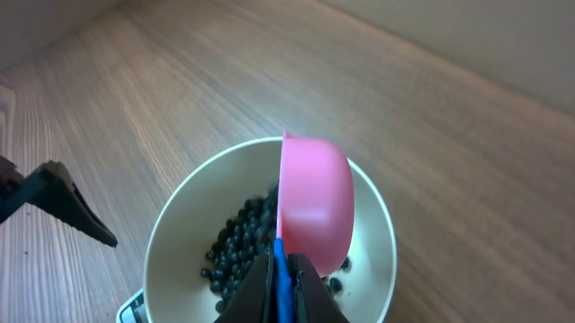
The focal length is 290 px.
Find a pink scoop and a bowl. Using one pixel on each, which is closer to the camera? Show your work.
Pink scoop: at (316, 183), depth ≈ 12.5 cm
Bowl: at (236, 176), depth ≈ 25.0 cm
Depths: 12.5 < 25.0
Closer to the camera: pink scoop
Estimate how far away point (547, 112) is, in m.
0.30
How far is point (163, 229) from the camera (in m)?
0.22
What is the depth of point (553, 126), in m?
0.29
